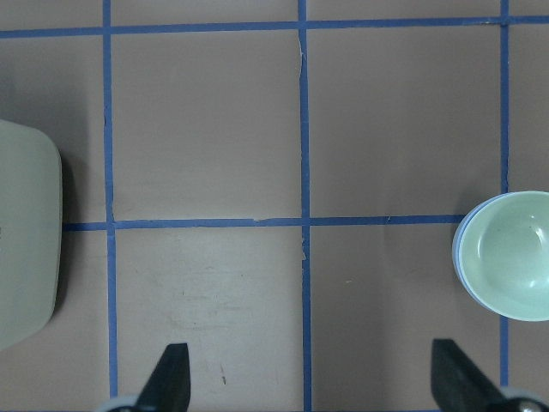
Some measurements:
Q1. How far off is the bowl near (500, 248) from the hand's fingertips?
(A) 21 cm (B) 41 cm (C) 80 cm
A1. B

